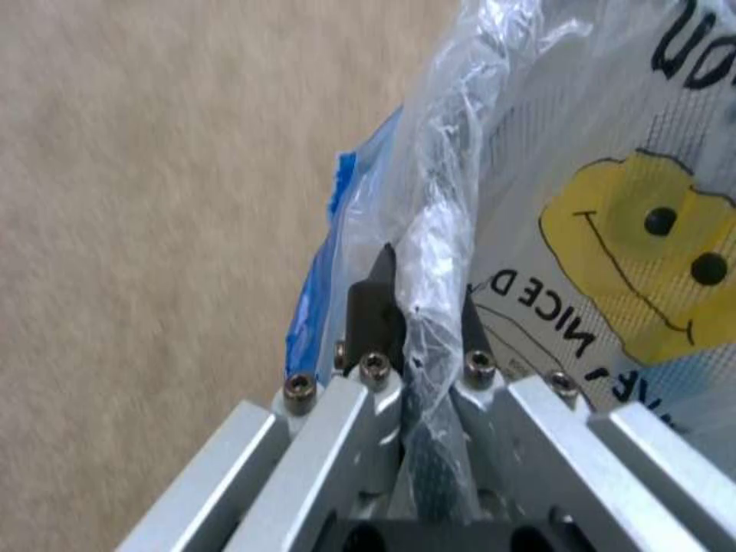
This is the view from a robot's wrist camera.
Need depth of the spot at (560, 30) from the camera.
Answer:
15.4 cm
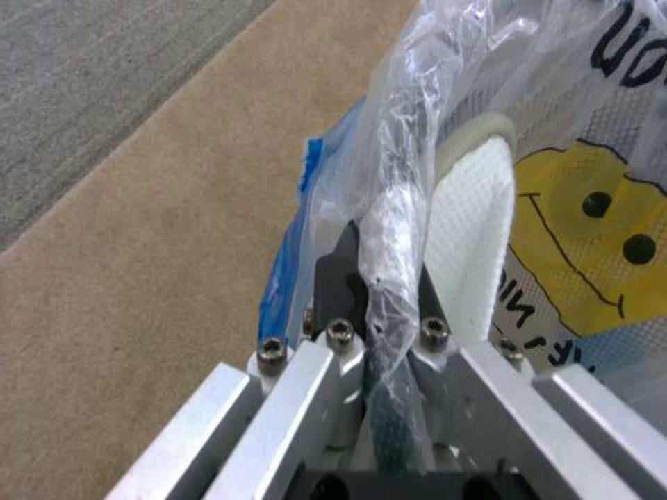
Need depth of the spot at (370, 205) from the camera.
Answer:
11.7 cm
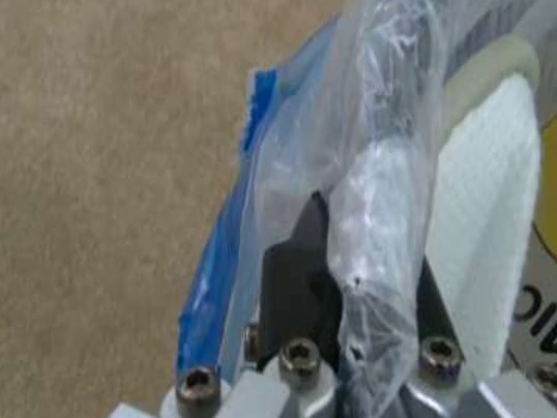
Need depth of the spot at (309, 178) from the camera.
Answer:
14.0 cm
